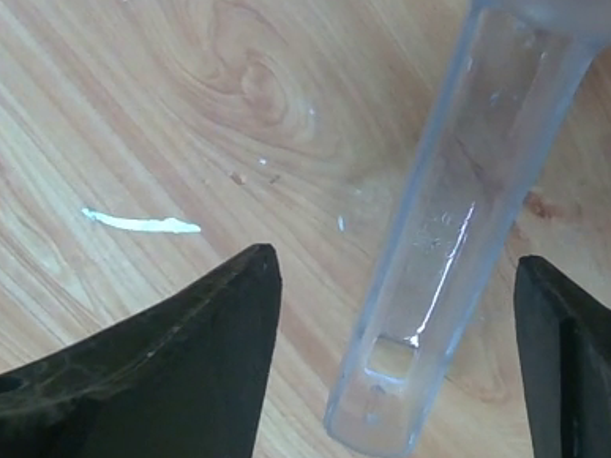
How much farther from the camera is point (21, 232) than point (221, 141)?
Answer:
38 mm
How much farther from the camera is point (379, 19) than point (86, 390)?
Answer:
58 mm
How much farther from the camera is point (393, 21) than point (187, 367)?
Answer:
40 mm
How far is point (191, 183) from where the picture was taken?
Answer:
181 mm
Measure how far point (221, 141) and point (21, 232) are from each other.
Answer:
74 mm
